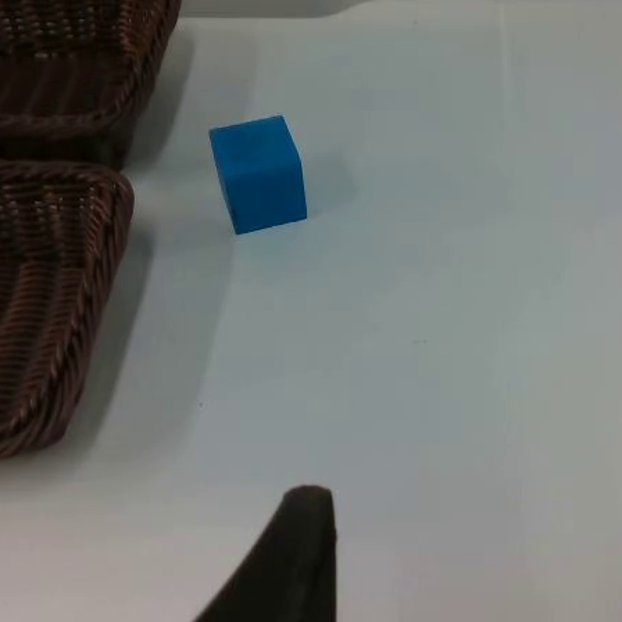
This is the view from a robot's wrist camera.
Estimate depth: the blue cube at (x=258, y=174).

about 51.4 centimetres

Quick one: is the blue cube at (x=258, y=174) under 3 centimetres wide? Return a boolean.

false

